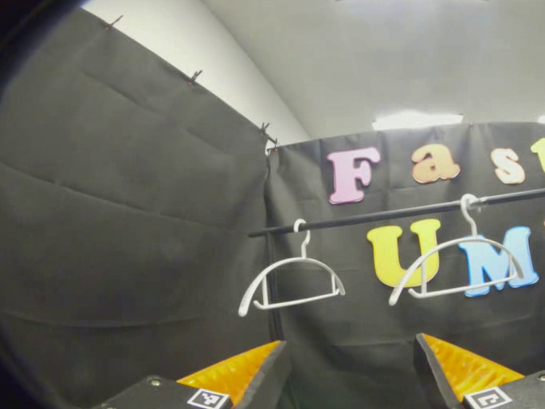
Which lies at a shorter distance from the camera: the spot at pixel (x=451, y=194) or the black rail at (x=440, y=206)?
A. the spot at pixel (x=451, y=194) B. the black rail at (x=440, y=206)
B
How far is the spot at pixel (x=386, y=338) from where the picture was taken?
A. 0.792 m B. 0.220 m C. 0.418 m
A
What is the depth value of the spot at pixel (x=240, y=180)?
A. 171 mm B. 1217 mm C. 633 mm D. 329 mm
B
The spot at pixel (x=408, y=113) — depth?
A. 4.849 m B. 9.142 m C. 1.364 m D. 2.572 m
D
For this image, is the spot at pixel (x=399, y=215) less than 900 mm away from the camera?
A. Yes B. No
A
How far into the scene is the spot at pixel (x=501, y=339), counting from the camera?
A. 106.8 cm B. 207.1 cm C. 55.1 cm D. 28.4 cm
C
